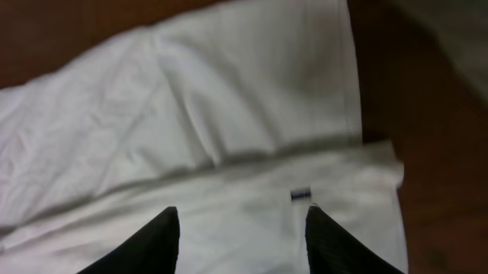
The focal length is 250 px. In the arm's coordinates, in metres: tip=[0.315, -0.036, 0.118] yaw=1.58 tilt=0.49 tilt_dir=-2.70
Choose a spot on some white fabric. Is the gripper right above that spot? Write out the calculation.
White fabric: pixel (219, 87)
Where the gripper would land: (273, 177)
Error right in the picture ~ -0.052 m
Error up in the picture ~ 0.081 m
Picture right, in the arm's axes = (cos(yaw), sin(yaw)) = (cos(1.58), sin(1.58)) = (-0.009, 1.000)
Picture up, in the arm's axes = (-sin(yaw), cos(yaw)) = (-1.000, -0.009)
Move = error right * picture right + error up * picture up = -0.052 * (-0.009, 1.000) + 0.081 * (-1.000, -0.009) = (-0.081, -0.053) m
Goal = tip + move = (0.315, -0.036) + (-0.081, -0.053) = (0.234, -0.089) m
Distance to move = sqrt((-0.081)**2 + (-0.053)**2) = 0.097 m
Lined up (within 0.02 m)? 0.097 >= 0.02, so no
